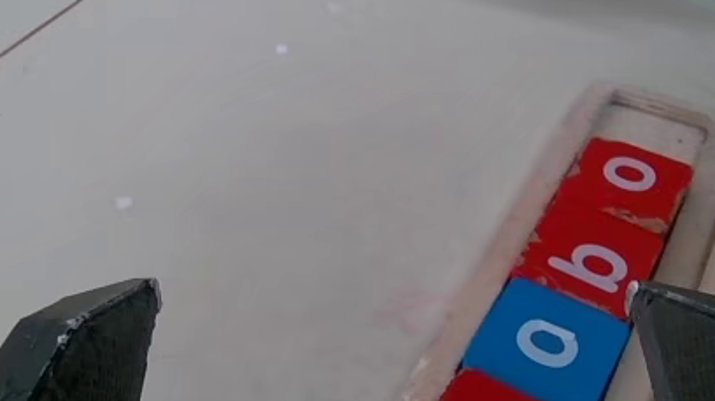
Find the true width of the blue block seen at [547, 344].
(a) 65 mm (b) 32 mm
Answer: b
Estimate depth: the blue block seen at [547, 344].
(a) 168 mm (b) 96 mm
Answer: a
